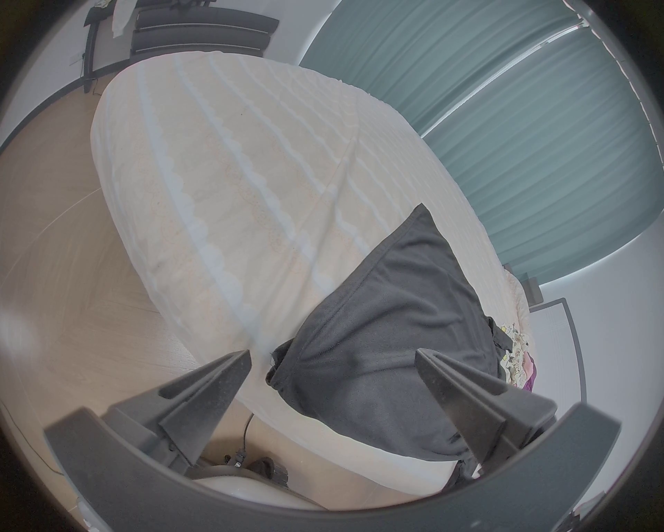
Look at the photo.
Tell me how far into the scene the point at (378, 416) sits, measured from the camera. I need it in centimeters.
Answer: ~14 centimeters
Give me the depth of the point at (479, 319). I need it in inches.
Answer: ~14 inches
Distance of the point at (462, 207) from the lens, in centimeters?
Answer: ~76 centimeters
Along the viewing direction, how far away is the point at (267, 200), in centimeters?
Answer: ~17 centimeters
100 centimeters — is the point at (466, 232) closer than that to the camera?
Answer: yes
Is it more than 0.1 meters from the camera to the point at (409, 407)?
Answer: yes
